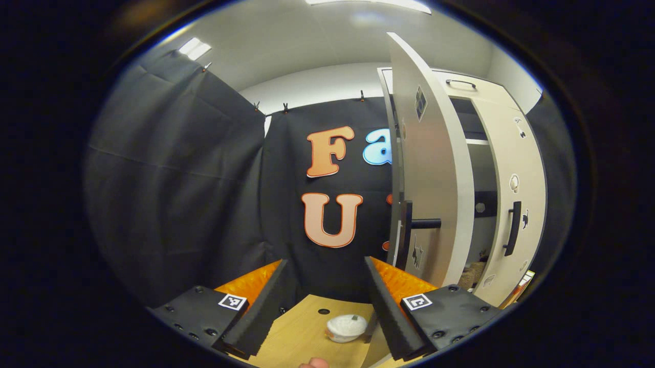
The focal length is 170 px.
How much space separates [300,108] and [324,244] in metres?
1.069

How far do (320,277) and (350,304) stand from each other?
0.282 m

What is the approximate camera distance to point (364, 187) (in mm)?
870

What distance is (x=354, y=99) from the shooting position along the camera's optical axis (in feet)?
3.147

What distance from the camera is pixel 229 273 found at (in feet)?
2.007

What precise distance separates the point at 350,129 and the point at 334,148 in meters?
0.168

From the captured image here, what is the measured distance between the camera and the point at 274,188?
95.3cm

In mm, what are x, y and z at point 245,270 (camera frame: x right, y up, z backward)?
(-445, -525, -709)

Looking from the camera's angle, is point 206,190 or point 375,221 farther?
point 375,221

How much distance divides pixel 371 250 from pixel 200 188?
3.038 ft

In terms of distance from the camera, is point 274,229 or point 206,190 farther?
point 274,229

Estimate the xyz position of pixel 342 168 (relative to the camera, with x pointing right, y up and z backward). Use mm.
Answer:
(91, 113, -914)

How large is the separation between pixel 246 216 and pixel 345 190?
571 mm

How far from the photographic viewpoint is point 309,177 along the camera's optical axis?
3.189ft

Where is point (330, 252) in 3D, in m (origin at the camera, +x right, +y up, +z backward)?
(0.025, -0.437, -0.882)

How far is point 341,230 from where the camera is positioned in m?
0.883

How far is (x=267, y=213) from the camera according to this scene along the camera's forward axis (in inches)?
35.41

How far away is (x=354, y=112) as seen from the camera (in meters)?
0.943

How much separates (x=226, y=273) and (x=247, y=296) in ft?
2.636

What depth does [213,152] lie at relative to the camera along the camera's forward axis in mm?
652
